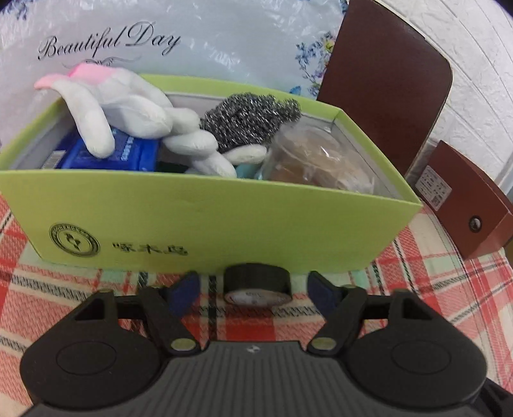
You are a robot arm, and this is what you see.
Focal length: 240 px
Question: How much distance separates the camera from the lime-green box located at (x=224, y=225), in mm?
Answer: Roughly 122 millimetres.

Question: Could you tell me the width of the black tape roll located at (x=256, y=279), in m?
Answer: Roughly 0.043 metres.

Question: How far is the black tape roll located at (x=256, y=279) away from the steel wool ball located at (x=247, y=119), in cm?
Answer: Roughly 10.2 centimetres.

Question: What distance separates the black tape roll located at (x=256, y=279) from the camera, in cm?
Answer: Roughly 13.9 centimetres.

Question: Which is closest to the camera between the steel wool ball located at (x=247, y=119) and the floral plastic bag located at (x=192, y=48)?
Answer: The steel wool ball.

